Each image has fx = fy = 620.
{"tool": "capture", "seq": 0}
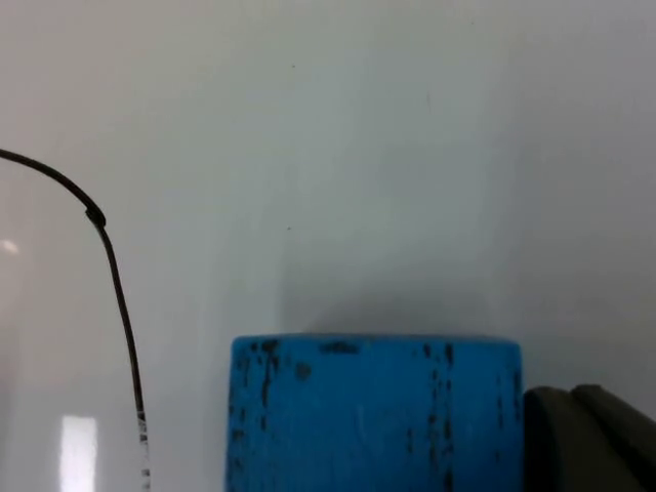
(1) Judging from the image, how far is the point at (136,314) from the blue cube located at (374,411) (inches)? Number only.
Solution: 3.5
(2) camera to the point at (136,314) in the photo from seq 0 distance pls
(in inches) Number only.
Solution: 7.0
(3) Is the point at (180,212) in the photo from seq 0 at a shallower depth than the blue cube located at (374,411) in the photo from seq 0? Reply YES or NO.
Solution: NO.
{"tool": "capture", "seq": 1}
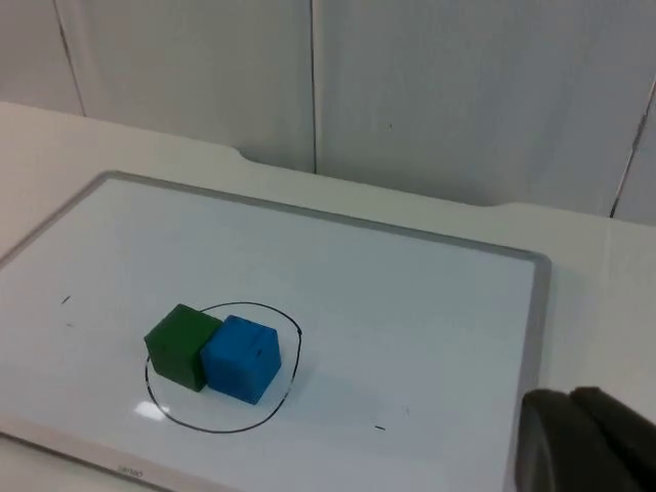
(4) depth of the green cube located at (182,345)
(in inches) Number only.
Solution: 21.3
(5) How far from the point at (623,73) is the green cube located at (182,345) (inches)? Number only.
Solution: 20.6
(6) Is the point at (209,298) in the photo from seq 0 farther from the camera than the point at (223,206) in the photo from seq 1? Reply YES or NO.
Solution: NO.
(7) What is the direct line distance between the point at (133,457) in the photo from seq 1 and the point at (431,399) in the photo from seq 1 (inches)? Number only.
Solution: 10.1
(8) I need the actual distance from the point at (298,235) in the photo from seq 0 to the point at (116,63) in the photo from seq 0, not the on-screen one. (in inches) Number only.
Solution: 3.1
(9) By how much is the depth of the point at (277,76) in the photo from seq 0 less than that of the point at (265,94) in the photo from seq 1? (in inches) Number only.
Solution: 26.6
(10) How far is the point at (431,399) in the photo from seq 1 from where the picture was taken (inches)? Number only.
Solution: 21.9
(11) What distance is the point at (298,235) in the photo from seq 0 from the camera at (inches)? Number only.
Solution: 6.7
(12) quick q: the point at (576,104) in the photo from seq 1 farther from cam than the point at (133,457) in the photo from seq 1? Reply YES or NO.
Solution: YES.
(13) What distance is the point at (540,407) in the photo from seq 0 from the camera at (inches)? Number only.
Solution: 4.3
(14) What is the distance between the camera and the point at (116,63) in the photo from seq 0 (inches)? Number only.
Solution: 7.5
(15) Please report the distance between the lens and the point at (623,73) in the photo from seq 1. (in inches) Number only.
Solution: 25.9
